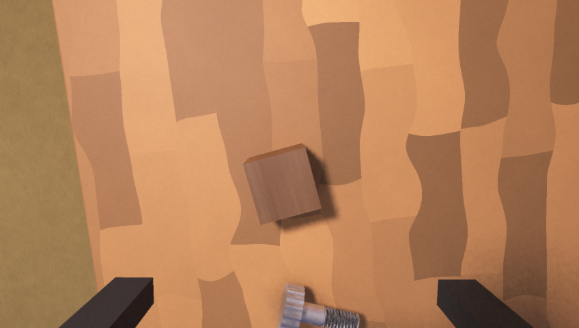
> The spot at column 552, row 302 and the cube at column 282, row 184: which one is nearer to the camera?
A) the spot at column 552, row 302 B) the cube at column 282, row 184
B
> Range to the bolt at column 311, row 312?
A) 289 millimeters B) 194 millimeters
A
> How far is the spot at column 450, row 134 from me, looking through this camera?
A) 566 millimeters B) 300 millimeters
B
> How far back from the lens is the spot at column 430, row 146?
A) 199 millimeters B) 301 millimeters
B
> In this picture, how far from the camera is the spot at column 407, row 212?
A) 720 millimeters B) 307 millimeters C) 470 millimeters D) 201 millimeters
B
